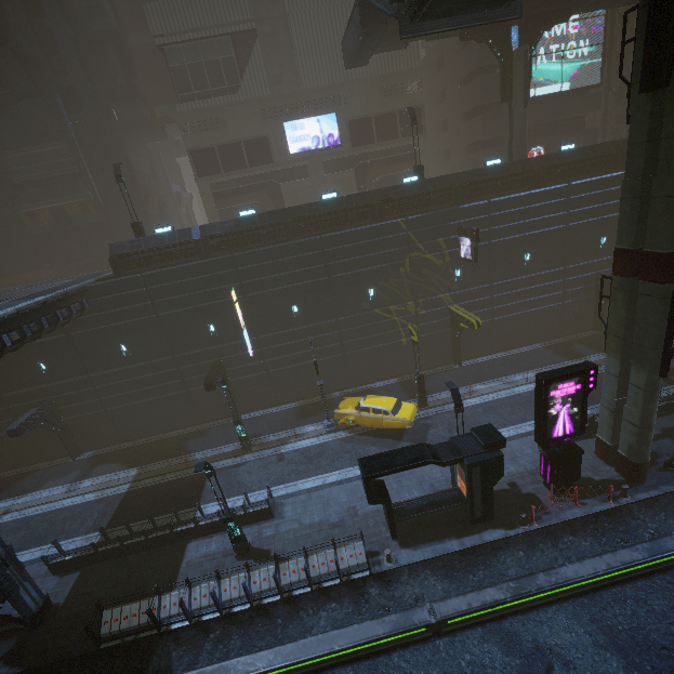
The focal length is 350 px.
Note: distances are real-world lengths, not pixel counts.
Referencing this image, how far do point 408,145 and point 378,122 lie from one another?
12.6 feet

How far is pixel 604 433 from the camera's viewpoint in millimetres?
16229

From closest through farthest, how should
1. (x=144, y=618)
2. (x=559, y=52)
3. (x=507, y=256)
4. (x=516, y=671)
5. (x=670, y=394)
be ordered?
1. (x=516, y=671)
2. (x=144, y=618)
3. (x=670, y=394)
4. (x=507, y=256)
5. (x=559, y=52)

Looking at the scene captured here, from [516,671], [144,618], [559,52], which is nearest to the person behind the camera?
[516,671]

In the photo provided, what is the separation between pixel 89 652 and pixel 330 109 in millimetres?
41022

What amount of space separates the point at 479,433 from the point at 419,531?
511 cm

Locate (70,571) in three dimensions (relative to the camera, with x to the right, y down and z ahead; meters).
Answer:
(-12.78, 11.27, 16.66)

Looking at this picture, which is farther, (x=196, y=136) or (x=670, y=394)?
(x=196, y=136)

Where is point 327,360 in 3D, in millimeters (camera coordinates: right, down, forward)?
(-743, 1815, 26430)

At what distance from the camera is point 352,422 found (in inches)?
855

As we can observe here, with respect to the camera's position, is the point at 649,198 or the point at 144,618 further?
the point at 144,618

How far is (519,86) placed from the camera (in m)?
24.6

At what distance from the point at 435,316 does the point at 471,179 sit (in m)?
9.88

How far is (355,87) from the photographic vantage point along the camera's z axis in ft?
110

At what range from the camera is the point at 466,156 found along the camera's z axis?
36.0m

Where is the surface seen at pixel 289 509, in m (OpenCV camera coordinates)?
(-2.42, 8.76, 17.66)

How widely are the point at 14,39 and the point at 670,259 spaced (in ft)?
144

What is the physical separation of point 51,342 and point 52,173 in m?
19.7

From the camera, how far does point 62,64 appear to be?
30.1 meters

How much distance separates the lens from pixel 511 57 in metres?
24.4

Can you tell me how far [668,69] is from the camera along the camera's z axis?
10.3m

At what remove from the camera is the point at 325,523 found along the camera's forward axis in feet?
54.1

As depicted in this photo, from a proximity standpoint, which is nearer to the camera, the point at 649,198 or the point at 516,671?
the point at 516,671
